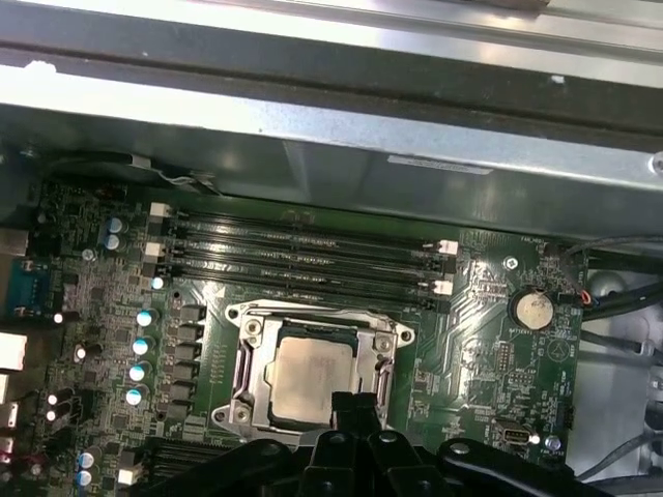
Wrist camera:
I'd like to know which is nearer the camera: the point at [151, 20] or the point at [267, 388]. the point at [151, 20]
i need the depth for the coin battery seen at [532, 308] 21.8 cm
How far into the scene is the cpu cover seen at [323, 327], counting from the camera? 21.9 cm
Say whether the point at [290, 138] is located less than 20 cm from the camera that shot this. yes
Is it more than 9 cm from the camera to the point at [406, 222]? yes
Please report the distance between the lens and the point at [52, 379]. 21.9 cm
